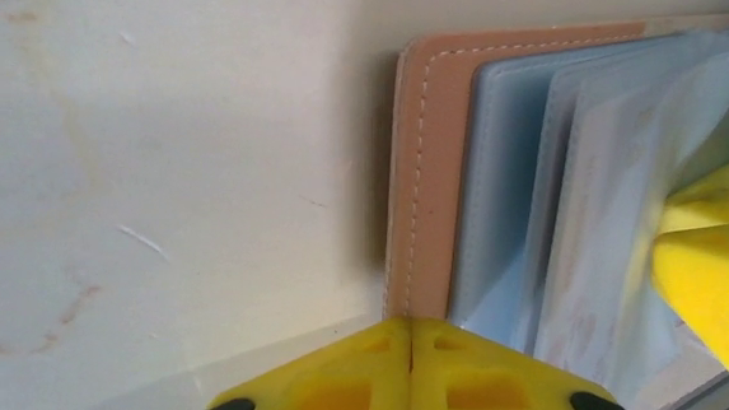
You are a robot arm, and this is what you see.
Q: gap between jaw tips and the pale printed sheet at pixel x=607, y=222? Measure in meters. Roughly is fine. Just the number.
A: 0.05
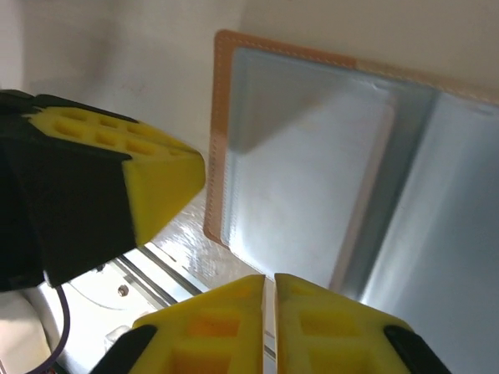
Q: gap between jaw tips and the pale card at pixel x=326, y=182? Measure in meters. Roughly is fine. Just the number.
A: 0.04
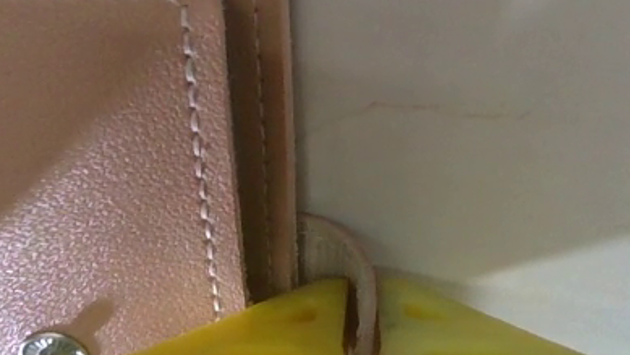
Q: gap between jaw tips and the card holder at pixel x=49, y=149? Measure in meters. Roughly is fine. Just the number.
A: 0.05
